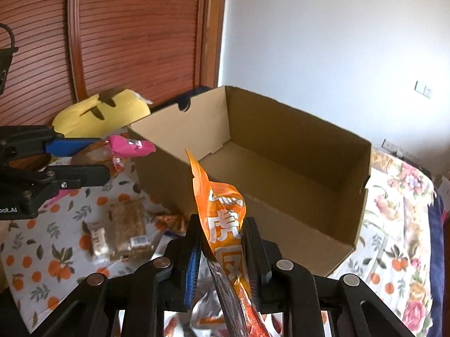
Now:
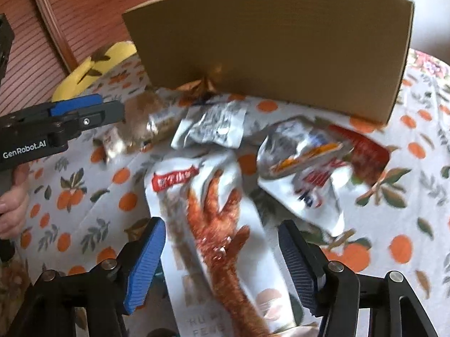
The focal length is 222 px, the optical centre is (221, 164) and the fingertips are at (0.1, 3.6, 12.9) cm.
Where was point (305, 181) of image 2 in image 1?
[218, 331]
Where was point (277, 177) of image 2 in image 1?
[202, 328]
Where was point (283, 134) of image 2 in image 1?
[216, 296]
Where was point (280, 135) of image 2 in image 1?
[213, 294]
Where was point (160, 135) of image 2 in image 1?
[135, 255]
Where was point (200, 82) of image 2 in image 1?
[176, 218]
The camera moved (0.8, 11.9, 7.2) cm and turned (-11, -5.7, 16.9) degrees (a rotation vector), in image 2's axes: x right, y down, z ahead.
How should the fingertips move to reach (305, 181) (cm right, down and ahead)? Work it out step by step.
Same point in image 1: (218, 331)
Lens distortion: too large to triangulate
Depth ~ 13.6 cm
Right of the camera ~ 5.4 cm
Down from the camera ~ 1.1 cm
From the fingertips = (right, down, depth) - fingertips = (5.4, 1.1, 13.6) - (0.1, 3.6, 12.9) = (5.3, -2.5, 0.7) cm
Between the fingers? no
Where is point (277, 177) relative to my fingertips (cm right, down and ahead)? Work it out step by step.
Same point in image 1: (202, 328)
Lens distortion: too large to triangulate
Depth ~ 13.8 cm
Right of the camera ~ 3.6 cm
Down from the camera ~ 0.9 cm
From the fingertips = (right, down, depth) - fingertips = (3.6, 0.9, 13.8) - (0.1, 3.6, 12.9) = (3.5, -2.7, 0.9) cm
Between the fingers? no
